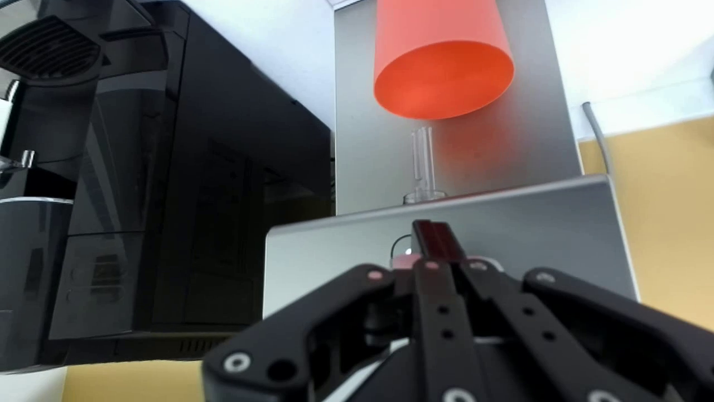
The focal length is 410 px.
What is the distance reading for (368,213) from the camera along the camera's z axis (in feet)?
0.723

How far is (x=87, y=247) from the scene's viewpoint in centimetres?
32.3

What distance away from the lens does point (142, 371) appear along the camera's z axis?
85.1 centimetres

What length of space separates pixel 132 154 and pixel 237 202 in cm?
11.3

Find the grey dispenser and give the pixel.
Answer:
(329, 267)

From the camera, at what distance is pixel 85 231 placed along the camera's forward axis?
0.328 metres

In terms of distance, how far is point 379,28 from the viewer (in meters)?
0.264

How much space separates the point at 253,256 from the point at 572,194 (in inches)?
13.65

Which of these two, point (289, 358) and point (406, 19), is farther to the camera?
point (406, 19)

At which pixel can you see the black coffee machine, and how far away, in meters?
(223, 195), 0.414 meters

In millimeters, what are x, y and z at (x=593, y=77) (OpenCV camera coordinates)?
(311, -167, 544)

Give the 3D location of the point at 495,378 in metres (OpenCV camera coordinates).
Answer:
(0.028, 0.036, 0.083)

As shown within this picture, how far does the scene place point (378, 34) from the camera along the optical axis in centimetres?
26.2

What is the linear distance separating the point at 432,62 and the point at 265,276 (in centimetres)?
16.1

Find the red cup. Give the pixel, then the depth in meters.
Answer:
[443,81], 0.265 meters

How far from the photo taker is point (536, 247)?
176mm

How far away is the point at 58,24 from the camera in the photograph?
0.376 meters

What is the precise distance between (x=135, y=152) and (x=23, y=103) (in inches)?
8.10

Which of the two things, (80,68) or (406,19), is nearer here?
(406,19)

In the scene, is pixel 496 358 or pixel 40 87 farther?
pixel 40 87
